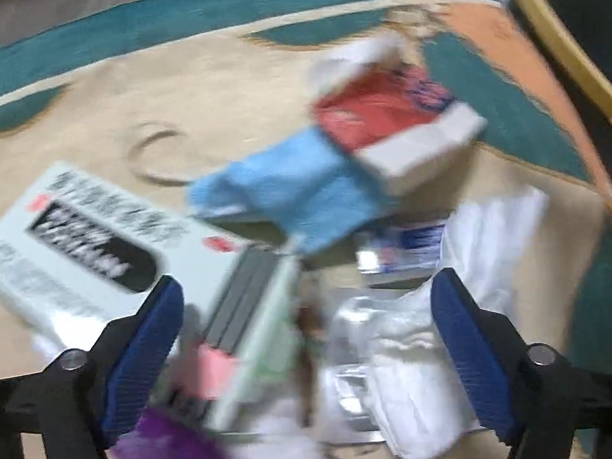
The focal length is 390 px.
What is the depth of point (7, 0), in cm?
51.4
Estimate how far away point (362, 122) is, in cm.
15.3
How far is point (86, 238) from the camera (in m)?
0.131
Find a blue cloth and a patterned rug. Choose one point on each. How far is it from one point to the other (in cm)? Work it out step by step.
Blue cloth: at (301, 191), depth ≈ 15.4 cm
Patterned rug: at (12, 64), depth ≈ 18.3 cm
Difference across the image ≈ 19.8 cm
Depth difference = 18.3 - 15.4 = 2.9 cm
Straight-line distance = sqrt(difference across the image^2 + depth difference^2) = sqrt(19.8^2 + 2.9^2) = 20.0 cm
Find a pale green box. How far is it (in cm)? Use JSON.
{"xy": [99, 247], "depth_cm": 13.0}
